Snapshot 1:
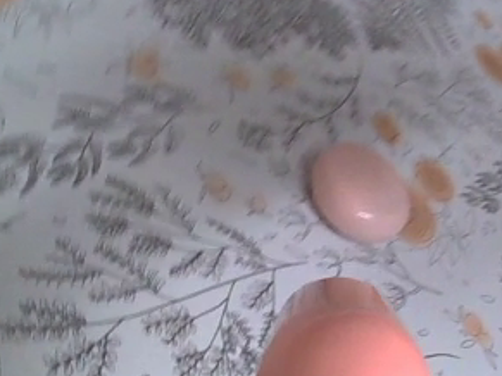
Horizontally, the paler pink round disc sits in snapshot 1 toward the right.
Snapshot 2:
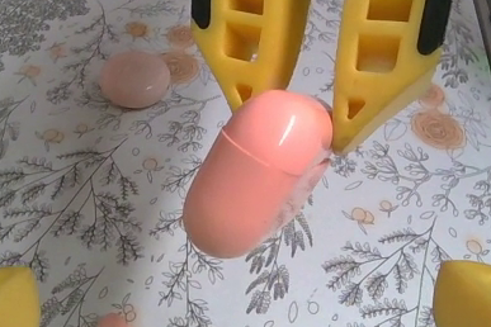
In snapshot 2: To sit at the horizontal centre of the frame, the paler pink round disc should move right.
